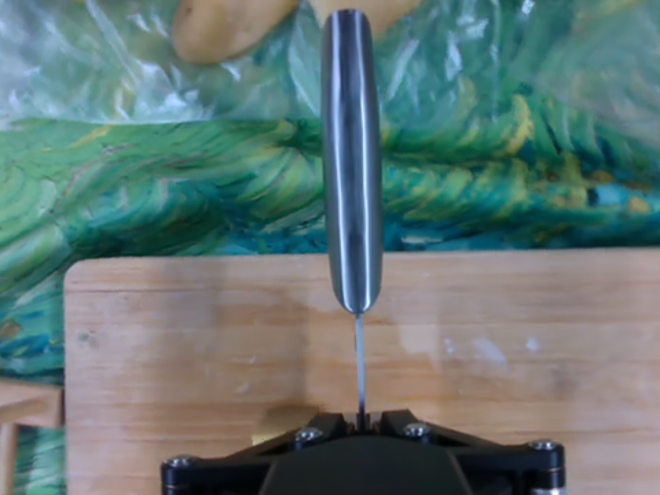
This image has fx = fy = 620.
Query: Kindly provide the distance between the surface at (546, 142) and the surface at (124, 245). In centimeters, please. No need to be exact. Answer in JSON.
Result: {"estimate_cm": 24}
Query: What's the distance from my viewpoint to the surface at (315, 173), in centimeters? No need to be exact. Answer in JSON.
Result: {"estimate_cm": 30}
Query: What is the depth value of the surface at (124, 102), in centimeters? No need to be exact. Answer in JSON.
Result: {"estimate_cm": 34}
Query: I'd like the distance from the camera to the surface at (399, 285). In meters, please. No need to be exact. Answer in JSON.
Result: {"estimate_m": 0.30}
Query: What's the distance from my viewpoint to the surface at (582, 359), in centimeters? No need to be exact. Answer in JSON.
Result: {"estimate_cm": 28}
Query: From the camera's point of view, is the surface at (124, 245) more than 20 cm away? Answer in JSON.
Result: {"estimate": true}
